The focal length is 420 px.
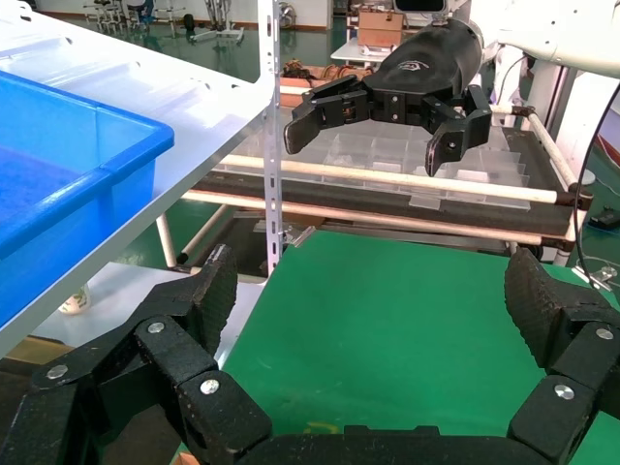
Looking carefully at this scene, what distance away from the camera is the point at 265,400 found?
53.5 cm

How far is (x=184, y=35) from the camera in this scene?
16.871 feet

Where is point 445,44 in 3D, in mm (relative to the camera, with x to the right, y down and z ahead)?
(113, -158, 344)

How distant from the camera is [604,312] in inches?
4.32

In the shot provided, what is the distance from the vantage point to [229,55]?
4.463 meters

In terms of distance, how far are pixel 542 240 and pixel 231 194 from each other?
2.371ft

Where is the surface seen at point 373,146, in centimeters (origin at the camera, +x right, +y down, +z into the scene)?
(17.4, -23.2, 113.4)

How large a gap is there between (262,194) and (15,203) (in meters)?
0.669

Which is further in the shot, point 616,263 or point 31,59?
point 616,263

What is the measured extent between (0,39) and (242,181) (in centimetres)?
50.7

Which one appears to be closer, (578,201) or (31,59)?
(31,59)

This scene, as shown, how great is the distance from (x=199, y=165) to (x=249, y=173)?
0.603 m

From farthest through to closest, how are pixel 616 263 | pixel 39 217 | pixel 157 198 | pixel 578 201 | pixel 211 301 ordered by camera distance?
pixel 616 263 > pixel 578 201 > pixel 157 198 > pixel 39 217 > pixel 211 301

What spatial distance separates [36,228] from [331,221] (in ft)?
2.625

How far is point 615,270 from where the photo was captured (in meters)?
1.853

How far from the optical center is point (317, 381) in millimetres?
557

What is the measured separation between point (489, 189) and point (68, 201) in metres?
0.828

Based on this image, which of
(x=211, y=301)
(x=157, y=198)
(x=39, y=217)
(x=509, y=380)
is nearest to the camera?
(x=211, y=301)

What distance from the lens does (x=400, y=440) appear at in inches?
2.78

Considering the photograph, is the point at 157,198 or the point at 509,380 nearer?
the point at 157,198

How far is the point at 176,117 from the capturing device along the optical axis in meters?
0.545

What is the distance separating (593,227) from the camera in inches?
85.10

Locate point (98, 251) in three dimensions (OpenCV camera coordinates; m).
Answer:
(-0.151, 0.014, 0.318)
